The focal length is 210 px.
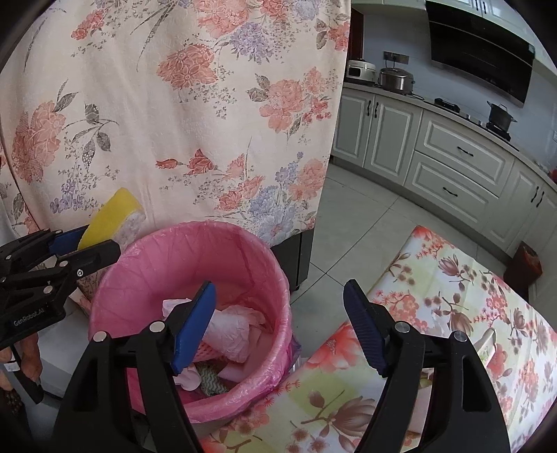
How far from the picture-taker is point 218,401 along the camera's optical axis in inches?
4.72

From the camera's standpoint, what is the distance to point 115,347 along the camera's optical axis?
0.058 m

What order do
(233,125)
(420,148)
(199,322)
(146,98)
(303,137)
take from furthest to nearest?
(420,148) > (303,137) > (233,125) > (146,98) > (199,322)

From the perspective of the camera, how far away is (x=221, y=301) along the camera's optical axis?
356 mm

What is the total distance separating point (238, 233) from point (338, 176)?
64.85 inches

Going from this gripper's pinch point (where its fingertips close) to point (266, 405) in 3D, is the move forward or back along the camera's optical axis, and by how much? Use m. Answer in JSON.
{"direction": "forward", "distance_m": 0.045}

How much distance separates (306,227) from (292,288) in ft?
1.252

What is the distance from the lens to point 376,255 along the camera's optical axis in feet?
3.640

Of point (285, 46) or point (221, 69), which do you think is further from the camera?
point (285, 46)

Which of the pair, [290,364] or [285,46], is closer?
[290,364]

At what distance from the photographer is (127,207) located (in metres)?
0.131

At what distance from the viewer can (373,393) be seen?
173 mm

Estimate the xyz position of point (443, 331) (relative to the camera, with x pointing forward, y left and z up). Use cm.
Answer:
(21.3, -23.3, -14.4)

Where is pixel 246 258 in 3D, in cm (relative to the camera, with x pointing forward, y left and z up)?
(28.2, 4.3, -3.7)

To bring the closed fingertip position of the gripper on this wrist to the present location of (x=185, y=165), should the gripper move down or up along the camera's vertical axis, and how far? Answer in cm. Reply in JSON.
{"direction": "up", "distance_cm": 13.8}

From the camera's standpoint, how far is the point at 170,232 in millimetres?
270

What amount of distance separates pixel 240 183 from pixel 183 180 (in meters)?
0.106

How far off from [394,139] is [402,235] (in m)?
0.707

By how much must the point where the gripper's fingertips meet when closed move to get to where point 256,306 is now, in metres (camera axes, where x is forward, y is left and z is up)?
(0.193, 0.038, -0.083)

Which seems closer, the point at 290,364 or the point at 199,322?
the point at 199,322

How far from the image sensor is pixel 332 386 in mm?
186

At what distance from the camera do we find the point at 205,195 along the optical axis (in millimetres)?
352

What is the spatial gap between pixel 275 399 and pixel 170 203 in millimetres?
319

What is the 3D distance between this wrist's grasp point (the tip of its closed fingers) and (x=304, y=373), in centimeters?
14.6

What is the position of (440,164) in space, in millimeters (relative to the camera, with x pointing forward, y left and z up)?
(1128, -1111, 457)

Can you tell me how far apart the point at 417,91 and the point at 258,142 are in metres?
1.885

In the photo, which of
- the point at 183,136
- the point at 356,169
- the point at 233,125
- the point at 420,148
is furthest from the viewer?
the point at 356,169
